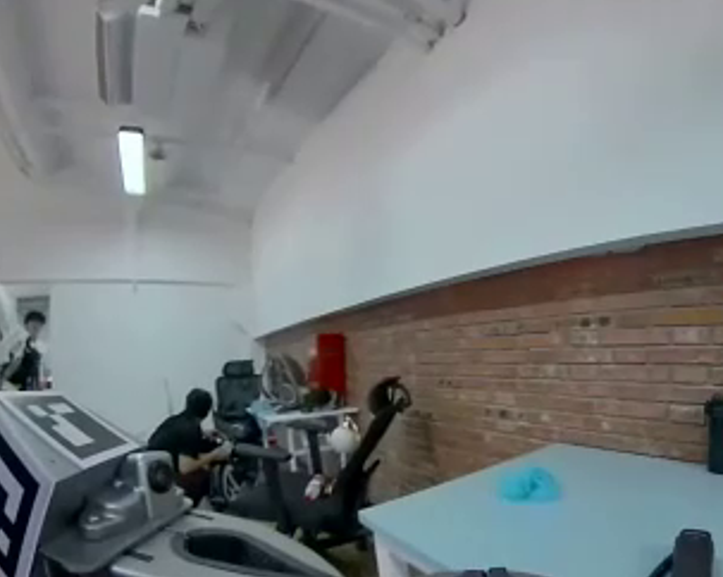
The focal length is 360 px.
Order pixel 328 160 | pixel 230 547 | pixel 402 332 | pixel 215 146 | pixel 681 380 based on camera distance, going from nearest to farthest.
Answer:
pixel 230 547 < pixel 681 380 < pixel 402 332 < pixel 328 160 < pixel 215 146

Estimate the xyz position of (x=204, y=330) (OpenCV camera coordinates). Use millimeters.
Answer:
(-1924, 438, 4538)

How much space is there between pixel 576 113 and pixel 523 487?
46.72 inches

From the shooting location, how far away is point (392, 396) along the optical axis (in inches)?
63.74

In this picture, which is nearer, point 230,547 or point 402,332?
point 230,547

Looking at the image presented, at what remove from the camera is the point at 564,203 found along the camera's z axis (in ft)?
3.475

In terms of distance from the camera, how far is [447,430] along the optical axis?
1621 millimetres

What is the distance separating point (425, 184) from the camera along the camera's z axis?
176.8 centimetres

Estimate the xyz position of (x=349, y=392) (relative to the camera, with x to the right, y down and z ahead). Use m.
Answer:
(-0.107, 0.735, 2.592)

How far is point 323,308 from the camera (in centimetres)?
273.8

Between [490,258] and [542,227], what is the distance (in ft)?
0.826

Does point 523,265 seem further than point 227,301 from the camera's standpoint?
No

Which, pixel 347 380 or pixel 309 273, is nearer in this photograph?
pixel 347 380

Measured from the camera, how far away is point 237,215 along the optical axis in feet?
16.070

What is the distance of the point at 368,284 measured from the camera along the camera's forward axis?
85.01 inches

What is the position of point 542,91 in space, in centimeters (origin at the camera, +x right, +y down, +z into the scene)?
(60.3, -76.9, 120.6)

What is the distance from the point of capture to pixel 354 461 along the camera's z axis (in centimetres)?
141.2

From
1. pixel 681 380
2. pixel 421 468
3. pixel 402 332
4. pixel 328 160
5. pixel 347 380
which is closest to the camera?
pixel 681 380

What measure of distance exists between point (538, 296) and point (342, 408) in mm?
1646

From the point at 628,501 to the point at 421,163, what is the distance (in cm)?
171.3

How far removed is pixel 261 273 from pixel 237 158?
1.306 m

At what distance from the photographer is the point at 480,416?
1.436 m

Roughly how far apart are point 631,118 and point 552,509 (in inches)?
44.38
